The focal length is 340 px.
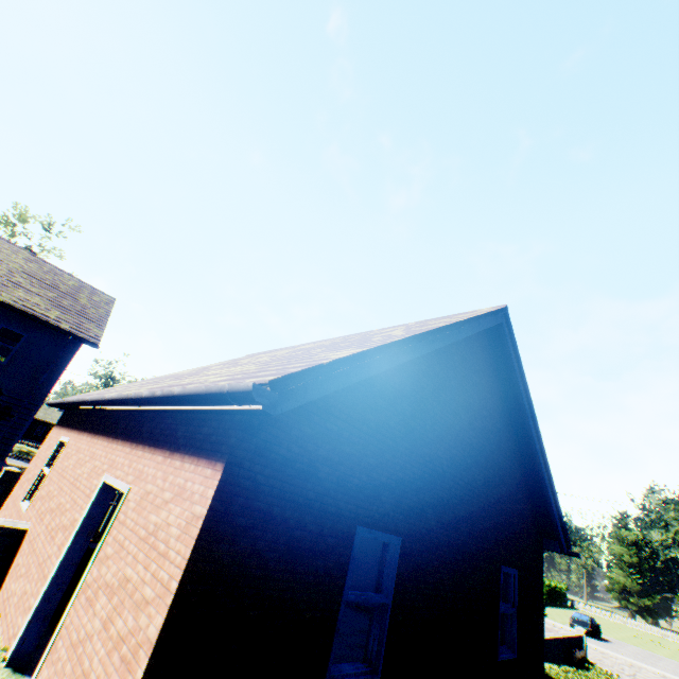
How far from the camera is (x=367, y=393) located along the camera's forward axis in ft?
15.8

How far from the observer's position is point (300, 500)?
374cm

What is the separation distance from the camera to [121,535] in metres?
3.82

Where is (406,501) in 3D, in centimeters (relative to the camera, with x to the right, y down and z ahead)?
(102, 245, 514)

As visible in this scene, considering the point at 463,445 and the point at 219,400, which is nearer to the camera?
the point at 219,400

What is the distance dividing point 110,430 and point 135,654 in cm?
435

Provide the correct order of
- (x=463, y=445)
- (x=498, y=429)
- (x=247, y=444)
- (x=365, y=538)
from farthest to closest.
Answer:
(x=365, y=538)
(x=498, y=429)
(x=463, y=445)
(x=247, y=444)

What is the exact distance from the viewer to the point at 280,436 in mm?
3660

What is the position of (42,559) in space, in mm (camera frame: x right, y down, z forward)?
(-4439, 3295, 5082)

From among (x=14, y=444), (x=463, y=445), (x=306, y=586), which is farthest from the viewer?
(x=14, y=444)

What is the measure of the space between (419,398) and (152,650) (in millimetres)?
4475

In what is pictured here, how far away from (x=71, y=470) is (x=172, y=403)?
4489 mm

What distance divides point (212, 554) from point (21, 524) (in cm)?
610

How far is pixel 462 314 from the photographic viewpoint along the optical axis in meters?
8.61

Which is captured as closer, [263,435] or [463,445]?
[263,435]

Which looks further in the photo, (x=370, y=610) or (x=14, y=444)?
(x=14, y=444)

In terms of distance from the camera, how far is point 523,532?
27.8 feet

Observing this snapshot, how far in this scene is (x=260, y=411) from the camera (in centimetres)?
304

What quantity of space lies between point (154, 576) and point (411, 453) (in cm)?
367

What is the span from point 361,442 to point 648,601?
110 m

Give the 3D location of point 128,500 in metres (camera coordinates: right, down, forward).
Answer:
(-2.58, 1.97, 4.15)

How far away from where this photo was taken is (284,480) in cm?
362

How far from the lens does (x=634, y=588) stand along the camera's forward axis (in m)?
76.2
